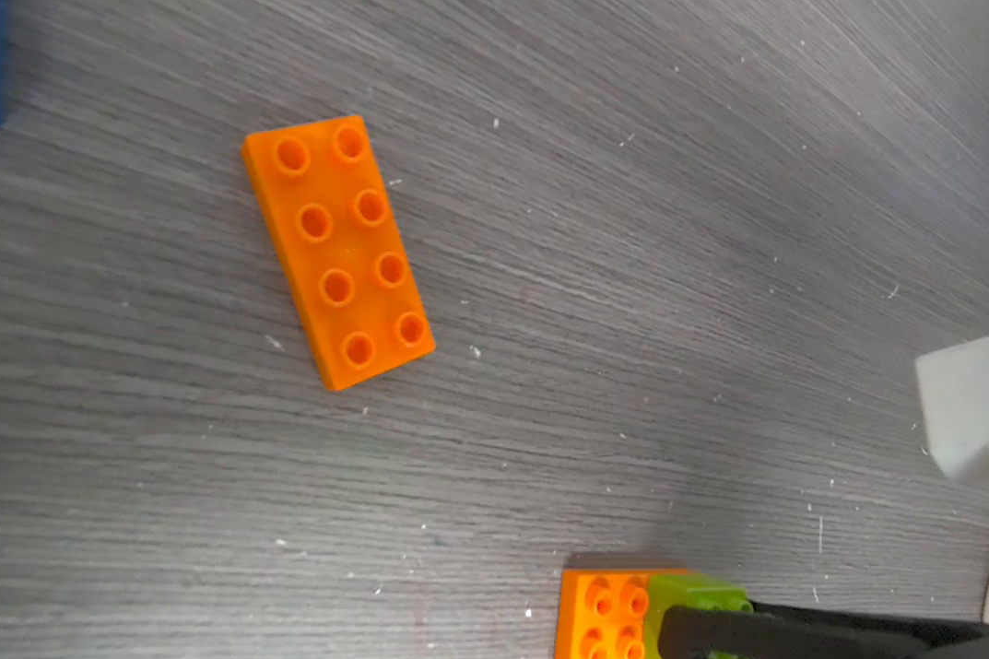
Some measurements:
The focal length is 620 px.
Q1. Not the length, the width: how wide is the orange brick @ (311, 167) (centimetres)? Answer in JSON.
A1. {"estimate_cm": 3.2}

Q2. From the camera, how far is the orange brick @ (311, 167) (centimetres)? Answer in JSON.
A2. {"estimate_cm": 15.9}

